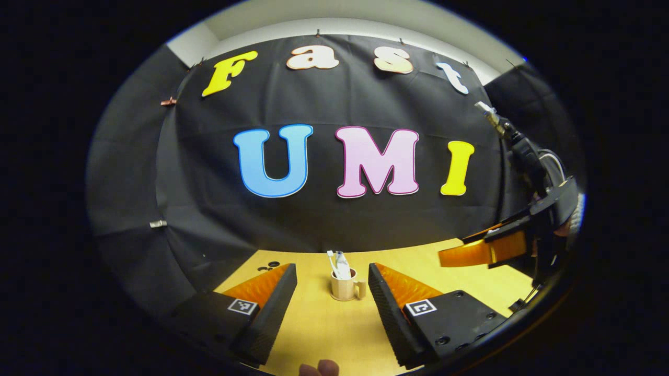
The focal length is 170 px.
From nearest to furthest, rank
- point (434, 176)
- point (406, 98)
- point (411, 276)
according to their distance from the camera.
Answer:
point (411, 276) < point (406, 98) < point (434, 176)

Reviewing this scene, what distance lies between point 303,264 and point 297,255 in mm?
95

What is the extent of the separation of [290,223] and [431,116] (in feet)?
2.802

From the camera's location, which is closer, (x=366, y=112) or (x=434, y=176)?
(x=366, y=112)

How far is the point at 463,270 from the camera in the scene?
18.49 inches

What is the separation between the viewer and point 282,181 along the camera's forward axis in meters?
0.641

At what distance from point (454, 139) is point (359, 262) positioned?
809 millimetres

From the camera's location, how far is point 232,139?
585 mm

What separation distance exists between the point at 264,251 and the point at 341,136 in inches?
28.17

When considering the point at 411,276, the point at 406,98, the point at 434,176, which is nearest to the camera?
the point at 411,276

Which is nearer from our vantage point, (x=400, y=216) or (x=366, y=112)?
(x=366, y=112)

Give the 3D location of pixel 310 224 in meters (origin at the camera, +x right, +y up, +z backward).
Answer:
(-0.104, -0.160, -0.711)

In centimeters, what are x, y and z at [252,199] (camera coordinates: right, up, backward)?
(-35.4, -3.8, -65.7)

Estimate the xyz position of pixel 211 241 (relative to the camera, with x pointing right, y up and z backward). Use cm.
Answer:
(-58.0, -26.3, -60.0)

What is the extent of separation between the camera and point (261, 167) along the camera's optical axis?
2.031 feet

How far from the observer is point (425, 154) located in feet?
2.135

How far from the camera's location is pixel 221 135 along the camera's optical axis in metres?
0.575

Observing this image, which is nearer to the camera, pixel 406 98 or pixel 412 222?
pixel 406 98

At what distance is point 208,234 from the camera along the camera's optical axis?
1.955 ft

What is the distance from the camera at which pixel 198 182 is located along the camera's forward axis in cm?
59.2

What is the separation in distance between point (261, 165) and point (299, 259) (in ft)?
1.634

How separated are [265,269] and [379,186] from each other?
621 mm

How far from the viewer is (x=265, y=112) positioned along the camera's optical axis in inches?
22.76
